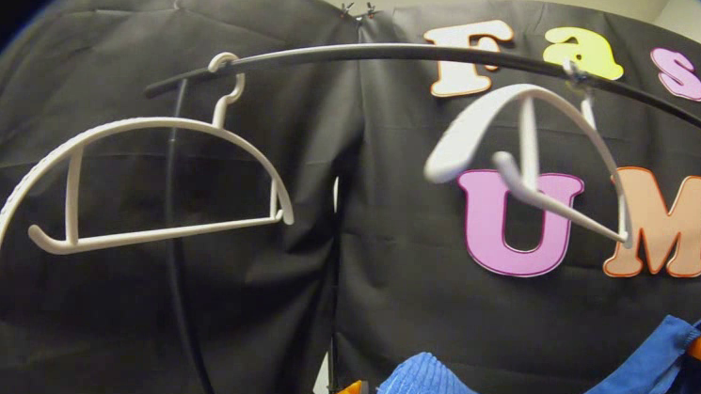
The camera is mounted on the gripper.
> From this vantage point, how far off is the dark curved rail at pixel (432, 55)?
8.8 inches.
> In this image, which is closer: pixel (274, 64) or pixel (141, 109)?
Pixel (274, 64).
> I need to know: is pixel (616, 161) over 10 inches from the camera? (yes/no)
Yes.
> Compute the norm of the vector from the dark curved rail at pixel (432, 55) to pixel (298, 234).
23.6 inches.
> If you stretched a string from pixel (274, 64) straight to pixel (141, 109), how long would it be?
13.3 inches.
